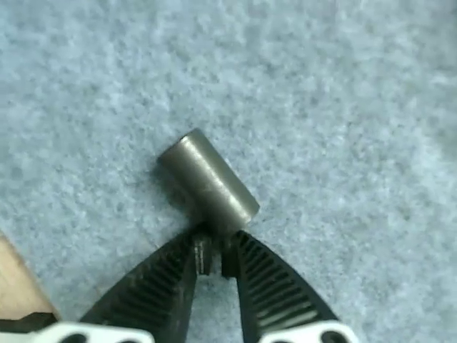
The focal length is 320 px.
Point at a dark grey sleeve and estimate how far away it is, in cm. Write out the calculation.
Pixel: (207, 182)
Opposite edges: (176, 142), (244, 226)
Span in pixels = √((244 − 176)² + (226 − 142)²) = 108 px
True span ≈ 3.4 cm
Depth = focal length × true span / span in pixels = 320 × 3.4 / 108 = 10.1 cm
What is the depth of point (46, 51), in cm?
10.7
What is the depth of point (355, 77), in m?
0.11
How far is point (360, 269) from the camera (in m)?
0.12
